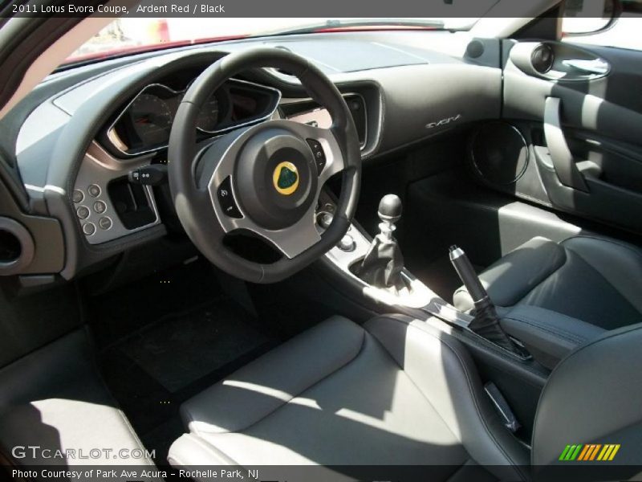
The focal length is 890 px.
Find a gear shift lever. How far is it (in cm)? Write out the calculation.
Position in the image: (384, 248)
Opposite edges: (379, 287), (392, 194)
Apparent size = √((392 - 379)² + (287 - 194)²) = 94 px
True size ≈ 17.7 cm
Distance from the camera = focal length × true size / apparent size = 890 × 17.7 / 94 = 167.6 cm
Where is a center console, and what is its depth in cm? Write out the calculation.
Position in the image: (480, 329)
Opposite edges: (316, 218), (547, 373)
Apparent size = √((547 - 316)² + (373 - 218)²) = 278 px
True size ≈ 48.0 cm
Distance from the camera = focal length × true size / apparent size = 890 × 48.0 / 278 = 153.7 cm
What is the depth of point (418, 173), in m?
2.173
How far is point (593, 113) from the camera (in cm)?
192.2
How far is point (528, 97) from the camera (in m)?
2.000
